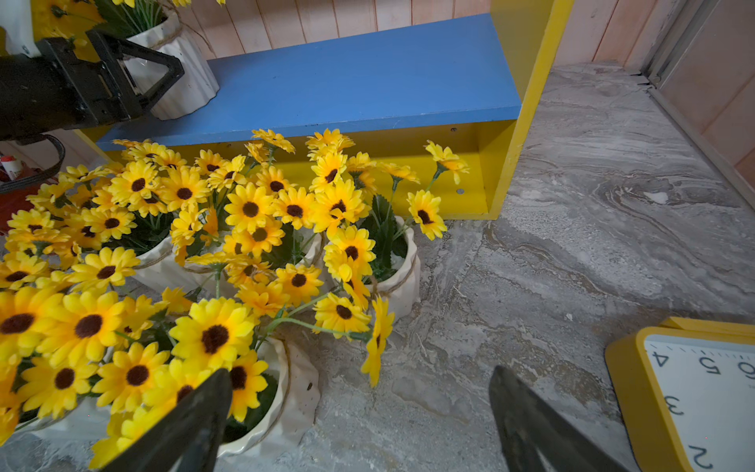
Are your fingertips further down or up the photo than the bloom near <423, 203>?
down
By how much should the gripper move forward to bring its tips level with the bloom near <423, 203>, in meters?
0.13 meters
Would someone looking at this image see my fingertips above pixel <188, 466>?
yes
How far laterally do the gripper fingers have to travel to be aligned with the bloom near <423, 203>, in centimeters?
5 centimeters right
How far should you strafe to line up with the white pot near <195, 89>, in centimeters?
22 centimeters left
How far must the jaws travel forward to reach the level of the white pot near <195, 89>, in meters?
0.31 meters
